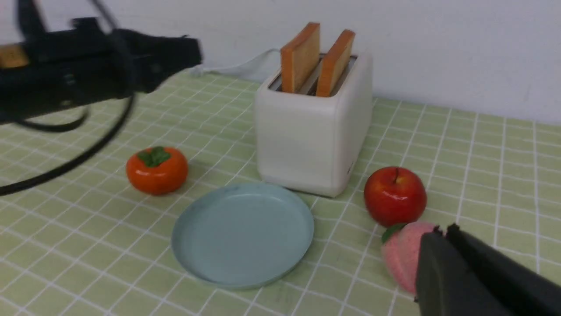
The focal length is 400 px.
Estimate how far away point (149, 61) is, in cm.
36.3
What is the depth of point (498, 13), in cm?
67.7
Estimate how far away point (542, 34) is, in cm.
66.7
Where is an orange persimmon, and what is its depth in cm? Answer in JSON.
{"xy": [157, 170], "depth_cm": 59.5}
